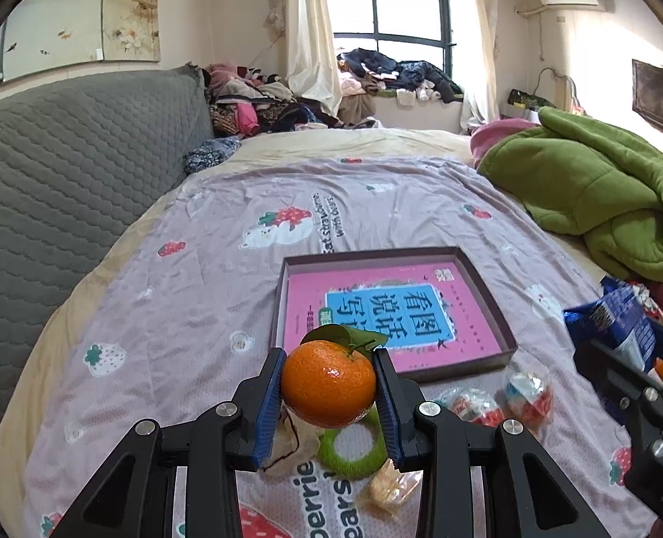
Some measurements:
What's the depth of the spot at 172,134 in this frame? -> 39.7 inches.
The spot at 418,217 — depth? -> 23.1 inches.
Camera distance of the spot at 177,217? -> 25.8 inches.
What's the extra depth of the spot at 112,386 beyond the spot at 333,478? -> 2.5 inches.
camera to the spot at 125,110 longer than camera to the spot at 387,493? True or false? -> True.
